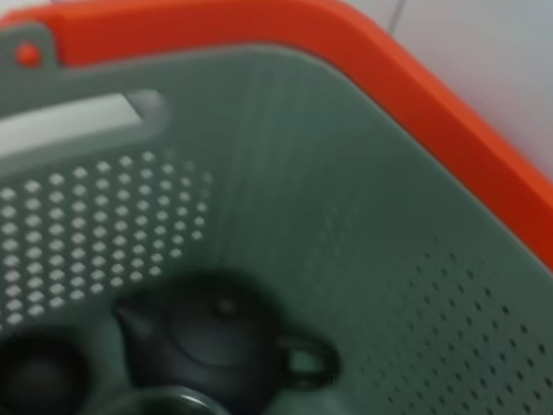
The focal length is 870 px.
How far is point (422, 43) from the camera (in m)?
0.35
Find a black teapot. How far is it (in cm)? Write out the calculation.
Position in the image: (205, 332)
Endpoints: (116, 306), (333, 379)
Apparent size = √((333 - 116)² + (379 - 306)²) = 229 px
True size ≈ 11.7 cm
Depth = focal length · true size / apparent size = 870 · 11.7 / 229 = 44.4 cm
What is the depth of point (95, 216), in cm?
38.7
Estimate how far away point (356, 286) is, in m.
0.42
